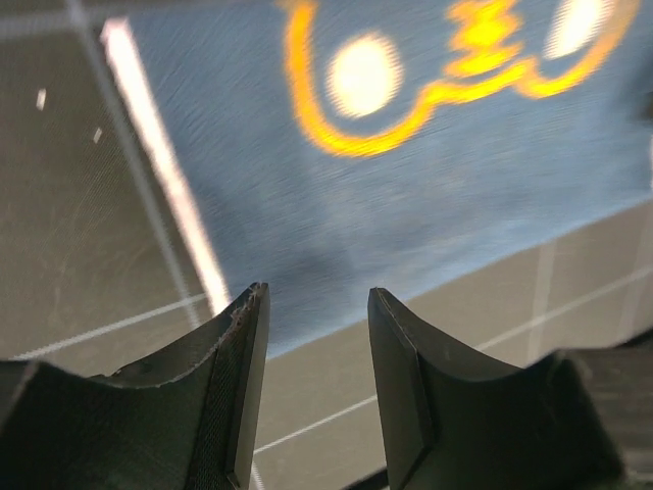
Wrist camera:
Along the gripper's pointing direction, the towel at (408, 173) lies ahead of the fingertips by 50 mm.
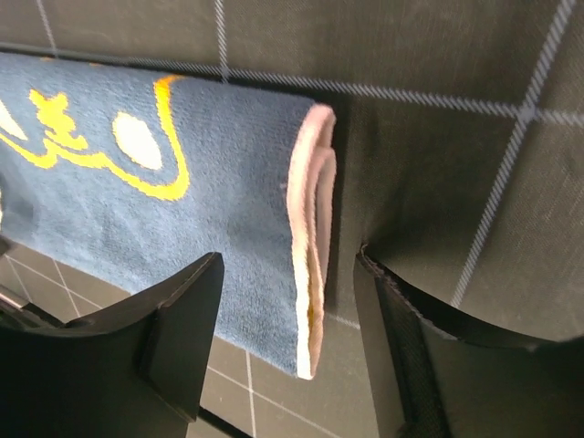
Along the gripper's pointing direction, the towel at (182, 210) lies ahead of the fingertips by 20 mm.
